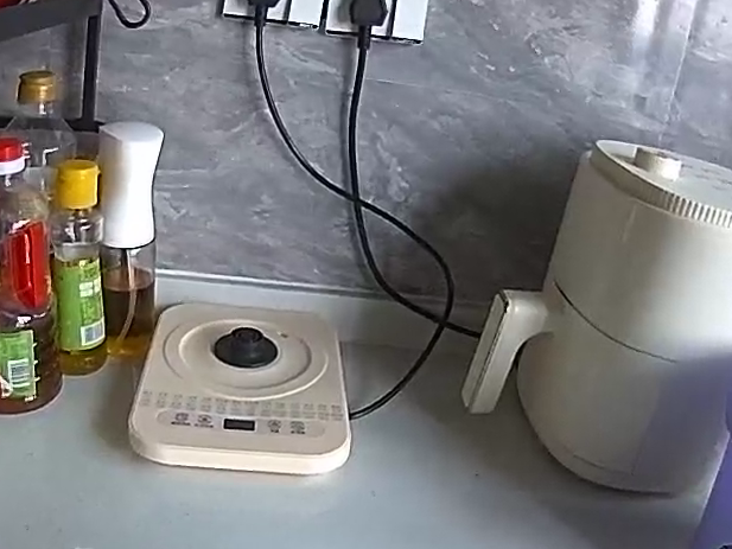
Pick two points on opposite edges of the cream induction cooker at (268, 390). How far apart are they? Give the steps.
Real size: about 16.8 cm
Edges: (140, 380), (345, 396)
Size in pixels = sqrt((345 - 140)^2 + (396 - 380)^2) = 206 px
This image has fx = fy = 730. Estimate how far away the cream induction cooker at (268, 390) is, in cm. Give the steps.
Depth = focal length * real size / size in pixels = 730 * 16.8 / 206 = 59.5 cm
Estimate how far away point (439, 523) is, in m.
0.525
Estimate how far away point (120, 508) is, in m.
0.473
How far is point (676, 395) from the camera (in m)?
0.534
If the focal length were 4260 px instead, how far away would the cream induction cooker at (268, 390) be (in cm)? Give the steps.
Depth = focal length * real size / size in pixels = 4260 * 16.8 / 206 = 347.4 cm
